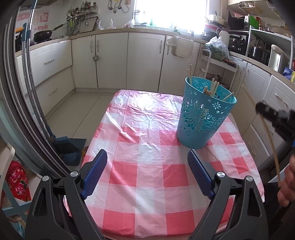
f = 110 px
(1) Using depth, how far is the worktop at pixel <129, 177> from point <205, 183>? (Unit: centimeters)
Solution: 17.5 centimeters
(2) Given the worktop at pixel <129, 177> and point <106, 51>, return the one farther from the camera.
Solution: point <106, 51>
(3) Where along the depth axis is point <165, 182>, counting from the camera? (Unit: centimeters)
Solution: 20.8 centimeters
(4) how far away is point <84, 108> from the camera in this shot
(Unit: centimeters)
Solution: 109.2 centimeters
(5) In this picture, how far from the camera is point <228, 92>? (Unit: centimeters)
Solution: 23.2 centimeters
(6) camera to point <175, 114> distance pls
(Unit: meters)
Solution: 0.398 meters
